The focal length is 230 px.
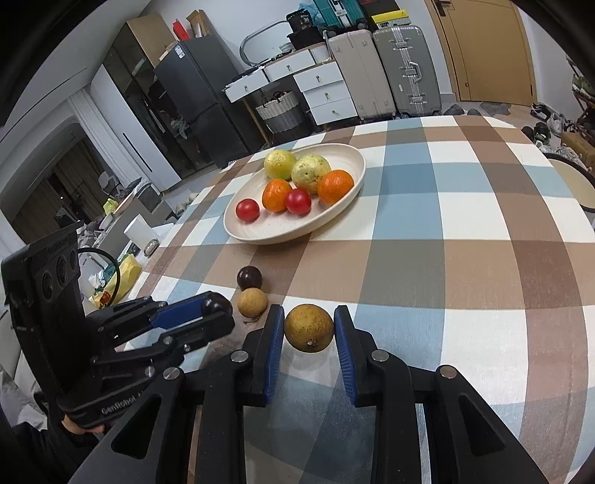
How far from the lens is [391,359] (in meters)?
0.076

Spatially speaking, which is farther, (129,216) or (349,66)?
(349,66)

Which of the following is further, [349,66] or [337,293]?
[349,66]

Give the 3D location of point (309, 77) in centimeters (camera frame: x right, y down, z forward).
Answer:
(1.2, -130.8, 127.6)

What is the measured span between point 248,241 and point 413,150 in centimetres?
24.9

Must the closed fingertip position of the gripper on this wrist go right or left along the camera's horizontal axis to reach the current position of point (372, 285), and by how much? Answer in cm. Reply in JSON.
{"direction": "right", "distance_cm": 4.8}

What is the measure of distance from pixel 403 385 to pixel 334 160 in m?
0.307

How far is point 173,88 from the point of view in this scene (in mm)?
1454

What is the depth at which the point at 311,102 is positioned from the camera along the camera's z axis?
146.4cm

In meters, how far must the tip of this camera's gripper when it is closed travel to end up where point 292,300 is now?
0.067

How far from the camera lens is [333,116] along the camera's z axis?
151.8cm

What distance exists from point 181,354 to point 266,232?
17.6 cm

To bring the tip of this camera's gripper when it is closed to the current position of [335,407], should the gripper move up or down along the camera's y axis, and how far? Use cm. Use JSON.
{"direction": "down", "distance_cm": 5.9}

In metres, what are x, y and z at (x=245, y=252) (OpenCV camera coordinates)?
(-0.074, -0.006, 0.266)

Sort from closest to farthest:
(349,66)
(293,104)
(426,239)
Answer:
(426,239) < (349,66) < (293,104)

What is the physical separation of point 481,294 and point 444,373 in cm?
9.8

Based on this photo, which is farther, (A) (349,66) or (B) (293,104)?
(B) (293,104)

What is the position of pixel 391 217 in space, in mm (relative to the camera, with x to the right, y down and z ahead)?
(79, -39, 207)

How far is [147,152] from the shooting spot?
2337 mm

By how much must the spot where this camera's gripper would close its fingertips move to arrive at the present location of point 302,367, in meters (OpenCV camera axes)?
(-0.005, 0.042, 0.022)

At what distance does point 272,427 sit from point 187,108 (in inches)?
98.64

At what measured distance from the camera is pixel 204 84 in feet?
4.671

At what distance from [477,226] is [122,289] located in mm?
837

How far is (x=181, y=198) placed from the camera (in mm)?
2375

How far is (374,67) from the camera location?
1.082 m

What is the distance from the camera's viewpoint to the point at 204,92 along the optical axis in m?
1.497

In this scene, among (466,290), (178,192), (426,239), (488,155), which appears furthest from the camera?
(178,192)
